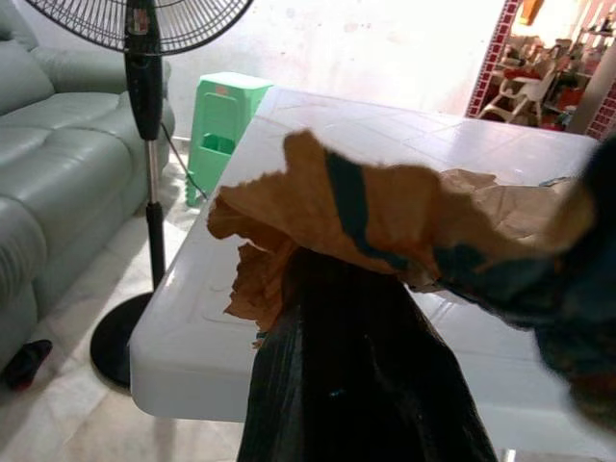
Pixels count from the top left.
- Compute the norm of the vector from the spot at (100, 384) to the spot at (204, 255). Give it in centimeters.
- 86.4 centimeters
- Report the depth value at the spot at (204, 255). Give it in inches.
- 11.1 inches
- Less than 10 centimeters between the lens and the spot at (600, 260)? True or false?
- True
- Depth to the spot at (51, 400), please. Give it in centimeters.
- 89.1 centimeters
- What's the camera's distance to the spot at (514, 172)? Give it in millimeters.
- 596 millimeters
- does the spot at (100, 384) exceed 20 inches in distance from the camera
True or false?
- True
